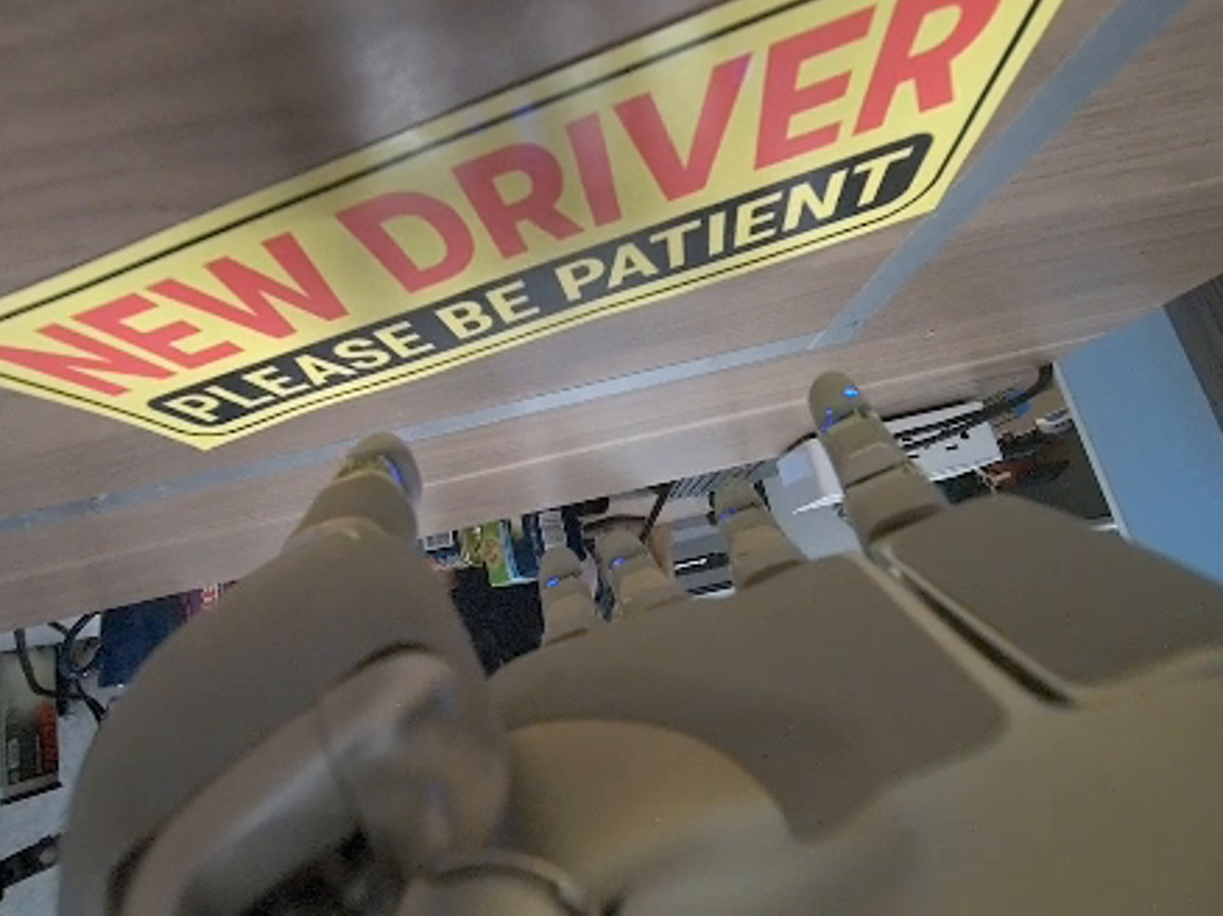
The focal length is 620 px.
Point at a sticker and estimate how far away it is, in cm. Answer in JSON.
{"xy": [763, 132], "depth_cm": 14.0}
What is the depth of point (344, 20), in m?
0.096
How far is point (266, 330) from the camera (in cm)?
17.3
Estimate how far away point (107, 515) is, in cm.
29.4
